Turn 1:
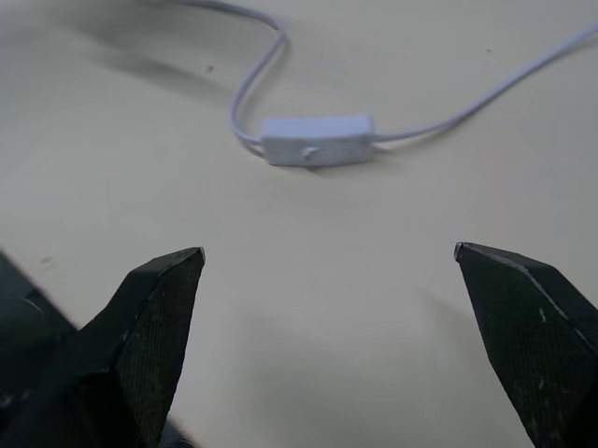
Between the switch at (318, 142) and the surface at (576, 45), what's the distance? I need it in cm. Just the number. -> 18.1
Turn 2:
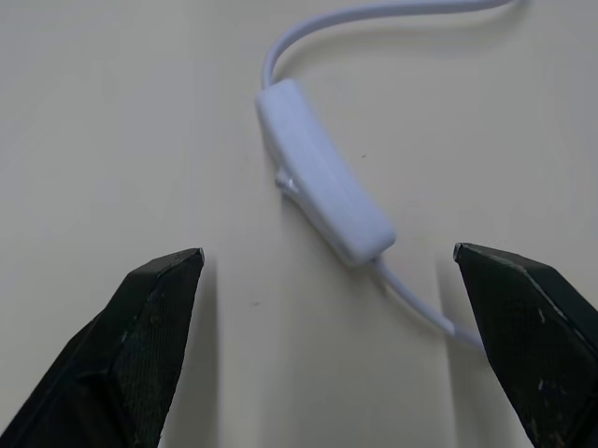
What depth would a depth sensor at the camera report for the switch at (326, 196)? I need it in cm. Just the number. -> 10.1
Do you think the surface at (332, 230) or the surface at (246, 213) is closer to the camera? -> surface at (332, 230)
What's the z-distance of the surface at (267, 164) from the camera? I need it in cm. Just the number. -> 12.6
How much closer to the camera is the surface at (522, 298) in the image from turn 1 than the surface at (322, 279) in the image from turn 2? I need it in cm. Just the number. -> 4.6
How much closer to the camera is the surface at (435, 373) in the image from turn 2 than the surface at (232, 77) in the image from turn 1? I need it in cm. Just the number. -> 12.2
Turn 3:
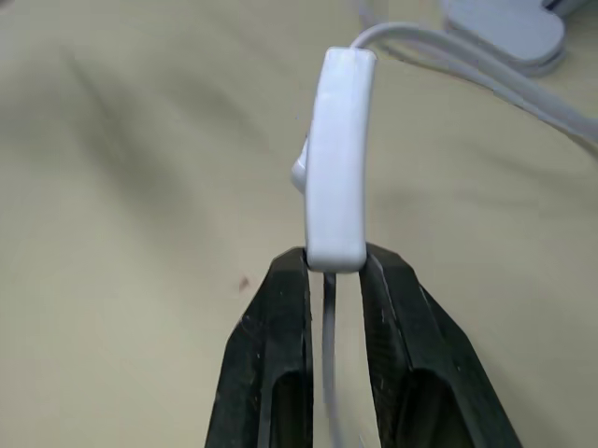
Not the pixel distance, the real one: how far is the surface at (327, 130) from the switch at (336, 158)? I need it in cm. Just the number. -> 0.8
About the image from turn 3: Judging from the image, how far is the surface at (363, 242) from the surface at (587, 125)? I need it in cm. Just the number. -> 16.3
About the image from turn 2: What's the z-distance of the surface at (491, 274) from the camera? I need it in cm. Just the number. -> 8.4
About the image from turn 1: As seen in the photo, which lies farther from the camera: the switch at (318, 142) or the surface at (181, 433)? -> switch at (318, 142)
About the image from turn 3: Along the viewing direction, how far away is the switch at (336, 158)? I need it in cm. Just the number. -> 8.9
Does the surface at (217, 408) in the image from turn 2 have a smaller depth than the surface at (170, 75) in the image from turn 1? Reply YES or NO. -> YES
